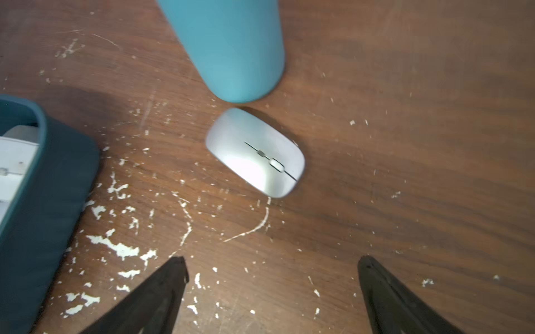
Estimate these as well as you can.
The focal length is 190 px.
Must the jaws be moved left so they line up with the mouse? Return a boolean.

True

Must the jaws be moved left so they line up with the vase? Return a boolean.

True

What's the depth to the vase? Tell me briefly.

About 15.2 centimeters from the camera.

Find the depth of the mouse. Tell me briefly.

I'd estimate 18.5 centimeters.

